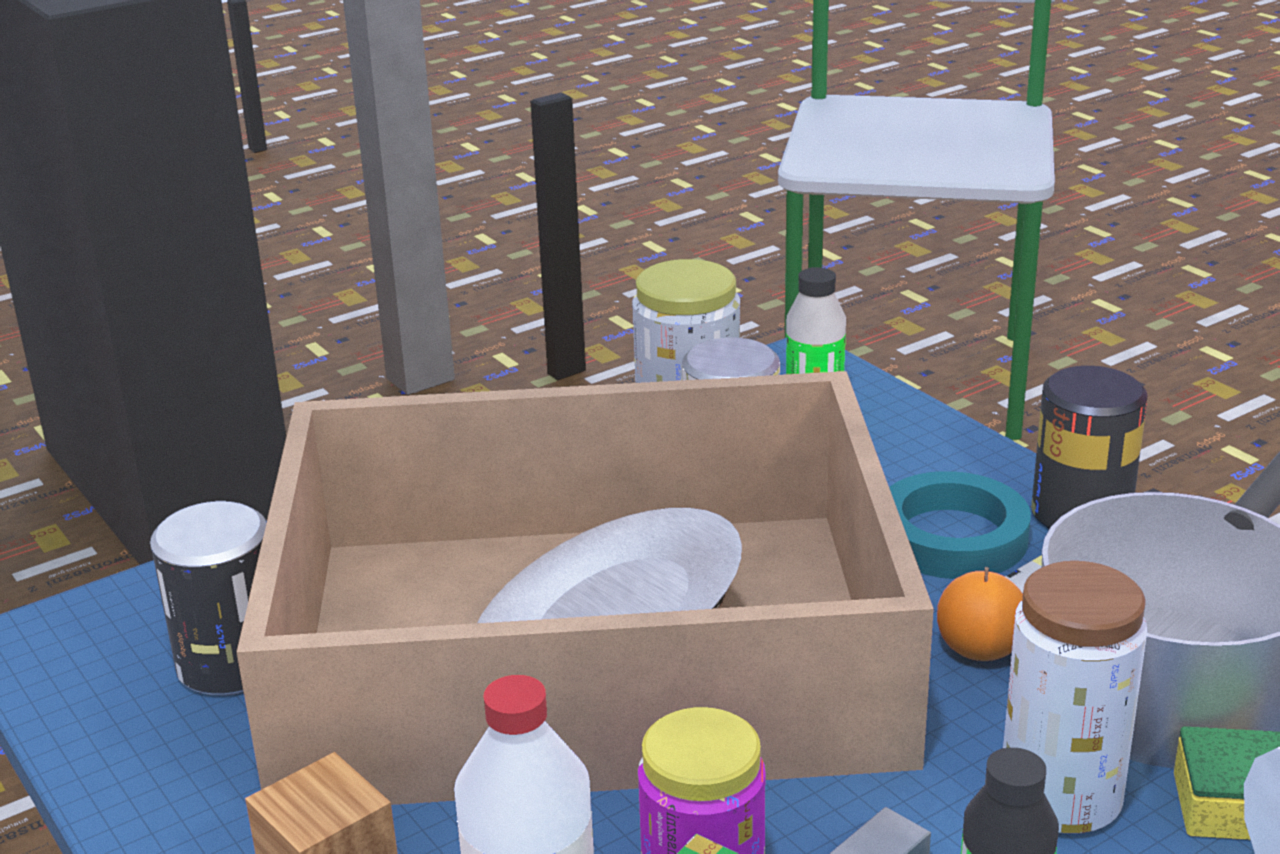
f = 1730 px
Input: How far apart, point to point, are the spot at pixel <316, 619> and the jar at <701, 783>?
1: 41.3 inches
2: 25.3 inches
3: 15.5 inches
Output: 3
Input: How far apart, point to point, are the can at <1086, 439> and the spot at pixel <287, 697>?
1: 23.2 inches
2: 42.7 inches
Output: 1
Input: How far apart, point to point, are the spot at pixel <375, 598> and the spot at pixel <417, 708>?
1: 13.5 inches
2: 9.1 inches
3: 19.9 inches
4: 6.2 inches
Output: 2
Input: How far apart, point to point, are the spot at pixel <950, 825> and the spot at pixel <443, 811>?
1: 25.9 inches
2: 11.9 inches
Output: 2
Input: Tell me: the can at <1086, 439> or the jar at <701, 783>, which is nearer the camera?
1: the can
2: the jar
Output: 2
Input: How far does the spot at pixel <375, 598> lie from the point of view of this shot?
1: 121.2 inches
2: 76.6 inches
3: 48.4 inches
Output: 3
